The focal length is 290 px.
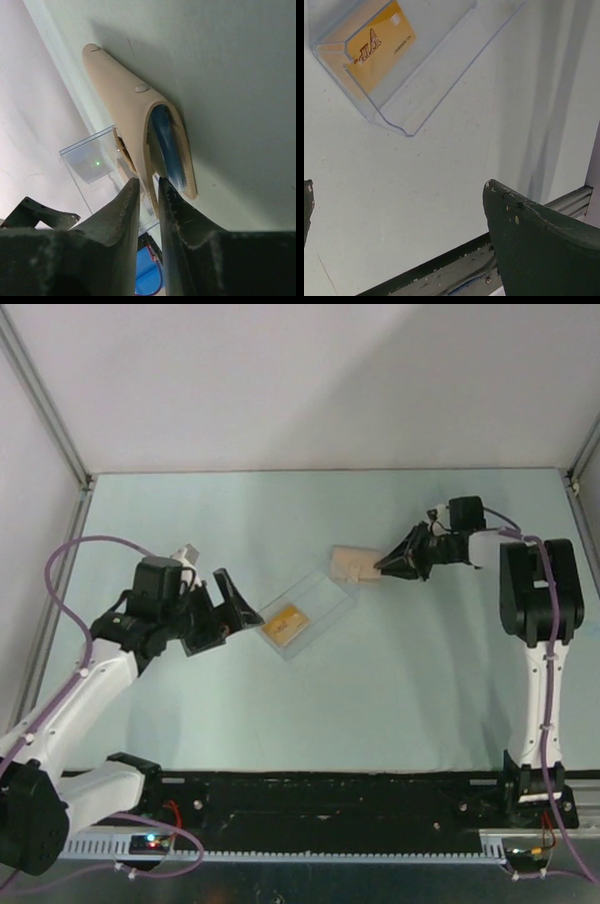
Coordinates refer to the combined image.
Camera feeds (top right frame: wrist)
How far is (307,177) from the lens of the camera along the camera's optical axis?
0.244 m

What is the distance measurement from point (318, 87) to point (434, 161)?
0.172 meters

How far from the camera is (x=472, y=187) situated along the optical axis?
1.439 ft

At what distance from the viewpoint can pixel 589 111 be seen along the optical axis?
69.5 cm

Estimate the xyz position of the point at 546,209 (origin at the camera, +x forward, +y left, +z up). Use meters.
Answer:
(0.111, -0.033, -0.022)

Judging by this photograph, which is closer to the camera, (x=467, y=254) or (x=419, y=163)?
(x=419, y=163)

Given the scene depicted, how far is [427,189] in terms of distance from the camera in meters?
0.367

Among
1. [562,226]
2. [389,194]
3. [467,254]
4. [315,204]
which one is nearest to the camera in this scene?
[562,226]

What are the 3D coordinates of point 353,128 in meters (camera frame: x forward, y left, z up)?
(0.267, 0.094, 0.019)

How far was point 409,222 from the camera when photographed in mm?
358

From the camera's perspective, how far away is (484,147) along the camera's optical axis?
0.434m

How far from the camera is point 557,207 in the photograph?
69.8 centimetres

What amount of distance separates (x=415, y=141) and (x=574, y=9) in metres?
0.380

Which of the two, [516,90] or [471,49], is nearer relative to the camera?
[471,49]

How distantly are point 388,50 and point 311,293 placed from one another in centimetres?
25.3

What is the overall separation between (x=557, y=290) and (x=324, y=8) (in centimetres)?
24.0

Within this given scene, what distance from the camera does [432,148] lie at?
0.355 meters
